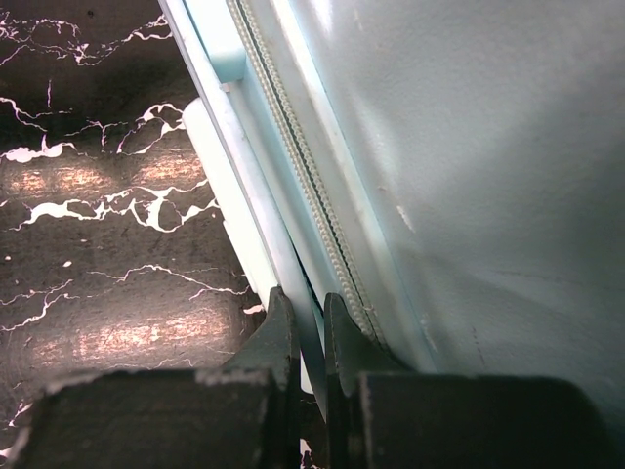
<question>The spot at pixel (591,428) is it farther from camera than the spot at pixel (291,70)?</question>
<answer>No.</answer>
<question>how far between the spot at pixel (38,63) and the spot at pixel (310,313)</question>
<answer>21.3 centimetres.</answer>
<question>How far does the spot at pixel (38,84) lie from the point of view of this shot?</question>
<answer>21.1 centimetres.</answer>
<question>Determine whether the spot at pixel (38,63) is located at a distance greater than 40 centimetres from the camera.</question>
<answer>No.</answer>
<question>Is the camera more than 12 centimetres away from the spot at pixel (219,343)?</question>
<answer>Yes.</answer>
